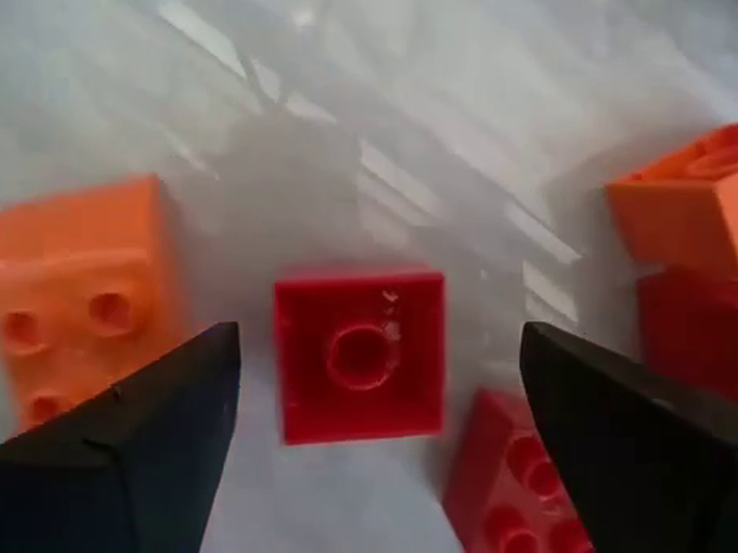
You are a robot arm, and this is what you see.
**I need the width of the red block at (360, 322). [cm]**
Best guess: 3.1 cm.

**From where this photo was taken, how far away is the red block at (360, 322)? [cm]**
It's about 9.9 cm away.

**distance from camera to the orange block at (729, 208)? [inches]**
3.5 in, roughly.

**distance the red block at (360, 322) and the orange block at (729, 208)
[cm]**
roughly 6.7 cm

